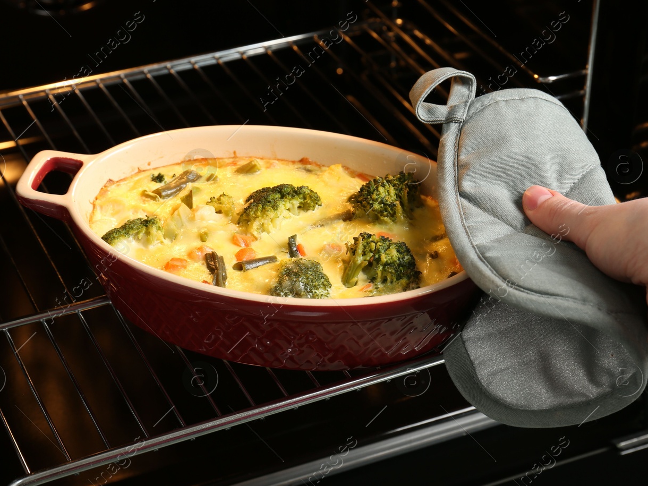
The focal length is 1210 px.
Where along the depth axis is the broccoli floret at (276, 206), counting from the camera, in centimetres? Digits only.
74.4
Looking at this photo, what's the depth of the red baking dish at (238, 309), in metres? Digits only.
0.657
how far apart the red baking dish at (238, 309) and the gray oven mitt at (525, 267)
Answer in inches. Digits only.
6.1
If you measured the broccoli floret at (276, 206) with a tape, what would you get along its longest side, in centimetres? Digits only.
5.1
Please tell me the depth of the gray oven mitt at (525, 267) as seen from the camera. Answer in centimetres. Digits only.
62.5
